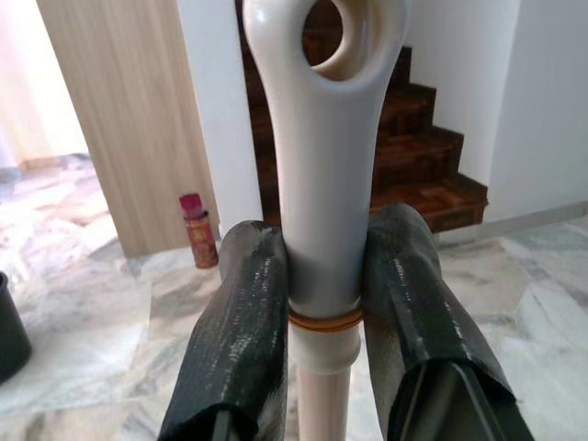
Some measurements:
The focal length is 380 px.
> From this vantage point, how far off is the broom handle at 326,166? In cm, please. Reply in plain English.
The camera sees the broom handle at 326,166 at a depth of 7.3 centimetres.
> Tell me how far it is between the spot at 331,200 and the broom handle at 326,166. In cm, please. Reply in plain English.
In the real scene, the spot at 331,200 and the broom handle at 326,166 are separated by 0.8 centimetres, point to point.
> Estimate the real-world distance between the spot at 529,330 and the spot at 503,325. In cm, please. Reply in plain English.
The 3D distance between the spot at 529,330 and the spot at 503,325 comes to 6.8 centimetres.
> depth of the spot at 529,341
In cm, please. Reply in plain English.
The z-distance from the camera to the spot at 529,341 is 106.8 centimetres.
